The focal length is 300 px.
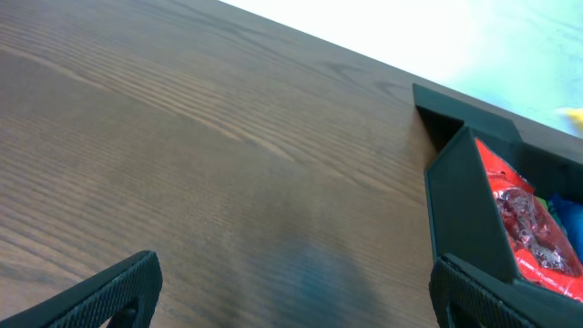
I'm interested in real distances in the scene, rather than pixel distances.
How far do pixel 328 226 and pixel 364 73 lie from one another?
336 mm

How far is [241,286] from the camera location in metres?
0.22

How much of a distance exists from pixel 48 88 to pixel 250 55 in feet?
0.85

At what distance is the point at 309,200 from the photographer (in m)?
0.29

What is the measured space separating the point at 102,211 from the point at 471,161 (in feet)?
1.09

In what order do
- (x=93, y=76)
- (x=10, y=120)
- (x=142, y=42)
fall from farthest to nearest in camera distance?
1. (x=142, y=42)
2. (x=93, y=76)
3. (x=10, y=120)

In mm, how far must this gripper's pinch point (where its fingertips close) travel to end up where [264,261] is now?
152

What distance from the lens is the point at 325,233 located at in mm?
272

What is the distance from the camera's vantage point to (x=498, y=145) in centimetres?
32.3

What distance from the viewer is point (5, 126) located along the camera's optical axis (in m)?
0.26

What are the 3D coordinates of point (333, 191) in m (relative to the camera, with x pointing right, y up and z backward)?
(0.042, -0.028, -0.310)

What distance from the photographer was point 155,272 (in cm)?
9.4

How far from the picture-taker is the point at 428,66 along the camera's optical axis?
0.56 m

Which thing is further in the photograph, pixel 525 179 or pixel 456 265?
pixel 525 179

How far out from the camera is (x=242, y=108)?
0.36 meters

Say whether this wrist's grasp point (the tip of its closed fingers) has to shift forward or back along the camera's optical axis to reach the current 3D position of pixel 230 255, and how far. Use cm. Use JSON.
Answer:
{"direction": "forward", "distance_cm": 13.9}

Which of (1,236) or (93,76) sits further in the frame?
(93,76)

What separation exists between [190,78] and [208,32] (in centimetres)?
14.0

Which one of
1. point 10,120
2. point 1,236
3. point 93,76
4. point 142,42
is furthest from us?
point 142,42

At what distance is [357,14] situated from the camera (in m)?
0.53

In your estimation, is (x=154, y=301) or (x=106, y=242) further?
(x=106, y=242)

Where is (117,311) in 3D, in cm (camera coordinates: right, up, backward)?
(-4.7, -3.9, -7.9)

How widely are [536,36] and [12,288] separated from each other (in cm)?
73.4

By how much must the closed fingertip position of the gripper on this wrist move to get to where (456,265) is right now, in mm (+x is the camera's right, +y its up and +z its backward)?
(47, 5, 12)

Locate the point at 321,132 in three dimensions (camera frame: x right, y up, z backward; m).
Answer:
(0.034, 0.040, -0.371)

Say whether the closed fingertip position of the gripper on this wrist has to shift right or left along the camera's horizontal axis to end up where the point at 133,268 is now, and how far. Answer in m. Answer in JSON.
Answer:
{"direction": "left", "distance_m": 0.043}

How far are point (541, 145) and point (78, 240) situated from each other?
67.2 cm
